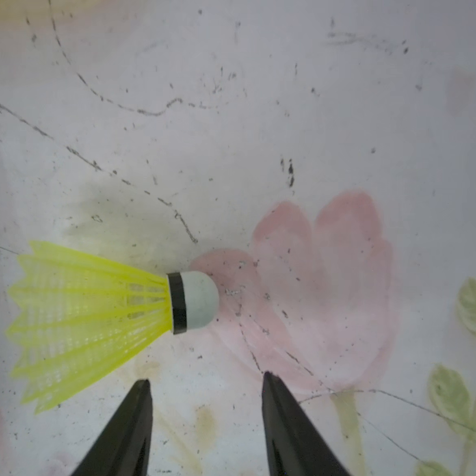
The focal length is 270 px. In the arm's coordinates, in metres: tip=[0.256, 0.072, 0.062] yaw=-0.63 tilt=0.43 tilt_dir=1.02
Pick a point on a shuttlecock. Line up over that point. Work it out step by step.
Shuttlecock: at (98, 308)
Where the gripper would land: (209, 336)
Gap right in the picture ≈ -0.057 m
Gap up in the picture ≈ 0.014 m
Picture right, in the arm's axes = (cos(yaw), sin(yaw)) = (cos(-0.63), sin(-0.63)) = (0.808, -0.589)
Picture up, in the arm's axes = (-sin(yaw), cos(yaw)) = (0.589, 0.808)
Move = gap right × picture right + gap up × picture up = -0.057 × (0.808, -0.589) + 0.014 × (0.589, 0.808) = (-0.038, 0.045) m
Target = tip + move = (0.256, 0.072) + (-0.038, 0.045) = (0.218, 0.117) m
Length of the move = √((-0.038)² + 0.045²) = 0.059 m
Lined up before moving (within 0.02 m)? 0.059 ≥ 0.02, so no
